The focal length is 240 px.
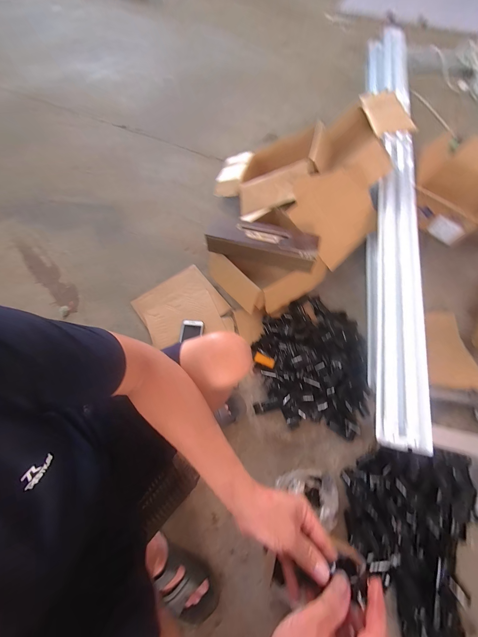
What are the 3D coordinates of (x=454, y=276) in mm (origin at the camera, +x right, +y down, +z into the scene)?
(952, -186, 1061)

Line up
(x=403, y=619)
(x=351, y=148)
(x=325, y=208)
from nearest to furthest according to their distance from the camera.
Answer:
(x=403, y=619), (x=325, y=208), (x=351, y=148)

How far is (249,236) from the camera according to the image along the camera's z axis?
79.8 cm

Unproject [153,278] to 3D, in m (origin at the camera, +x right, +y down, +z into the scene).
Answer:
(-0.374, -0.177, 1.048)

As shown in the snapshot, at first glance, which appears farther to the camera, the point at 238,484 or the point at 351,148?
the point at 351,148

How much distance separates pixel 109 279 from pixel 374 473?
43.98 inches

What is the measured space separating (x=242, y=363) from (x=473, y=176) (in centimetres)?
148.5

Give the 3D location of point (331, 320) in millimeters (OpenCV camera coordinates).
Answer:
(353, 9, 910)

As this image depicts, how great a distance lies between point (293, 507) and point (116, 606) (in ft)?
1.093

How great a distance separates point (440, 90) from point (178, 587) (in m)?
2.754

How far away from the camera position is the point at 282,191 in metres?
0.929

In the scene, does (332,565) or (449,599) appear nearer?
(332,565)

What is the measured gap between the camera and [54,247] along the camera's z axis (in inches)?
33.26

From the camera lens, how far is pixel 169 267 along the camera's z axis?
3.470 ft

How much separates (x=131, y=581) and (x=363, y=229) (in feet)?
3.705

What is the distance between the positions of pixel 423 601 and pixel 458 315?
94.1 centimetres

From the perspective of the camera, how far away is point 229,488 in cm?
33.4

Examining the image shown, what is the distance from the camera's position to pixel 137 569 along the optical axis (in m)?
0.412

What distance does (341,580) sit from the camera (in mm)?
283

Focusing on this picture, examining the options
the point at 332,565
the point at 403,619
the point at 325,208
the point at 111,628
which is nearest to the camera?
the point at 332,565

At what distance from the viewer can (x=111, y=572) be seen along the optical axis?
1.312 ft

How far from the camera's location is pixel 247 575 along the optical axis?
614 millimetres

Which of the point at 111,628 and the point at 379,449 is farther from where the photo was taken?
the point at 379,449
